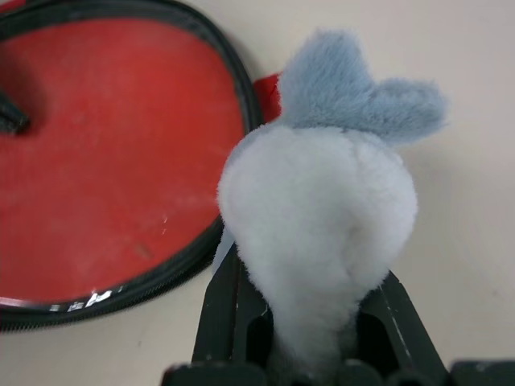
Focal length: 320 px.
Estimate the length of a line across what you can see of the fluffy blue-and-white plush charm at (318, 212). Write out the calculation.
True span ≈ 4.1 cm
Edges: (224, 168), (400, 251)
Span in the image = √((400 - 224)² + (251 - 168)²) = 195 px
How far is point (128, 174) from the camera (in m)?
0.17
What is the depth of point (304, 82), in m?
0.07
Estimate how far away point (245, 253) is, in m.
0.06
